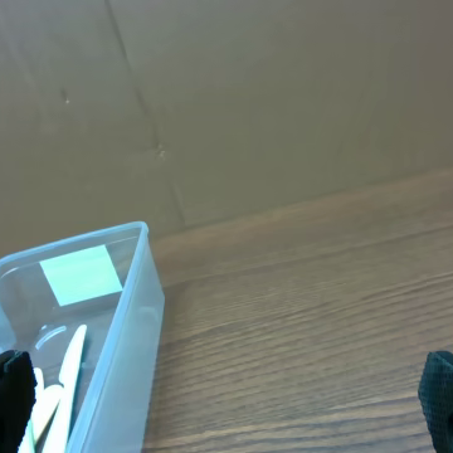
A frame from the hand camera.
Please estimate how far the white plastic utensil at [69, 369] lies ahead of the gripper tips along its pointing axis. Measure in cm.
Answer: 23.7
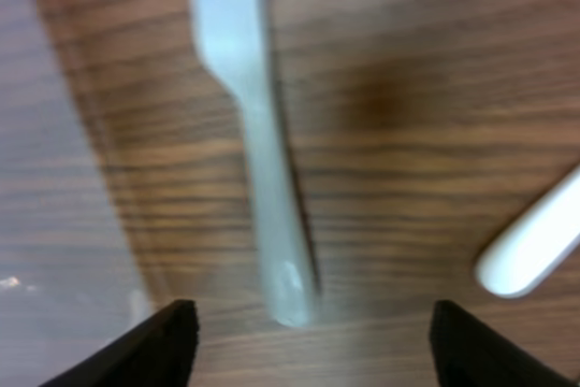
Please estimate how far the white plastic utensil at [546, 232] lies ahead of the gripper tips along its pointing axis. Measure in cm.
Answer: 4.0
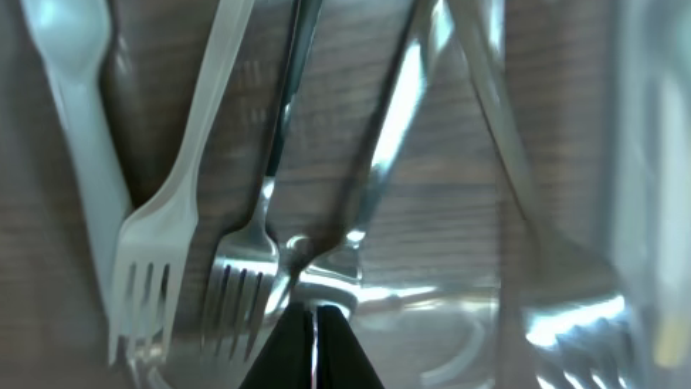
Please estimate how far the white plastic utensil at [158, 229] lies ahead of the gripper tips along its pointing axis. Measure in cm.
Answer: 7.8
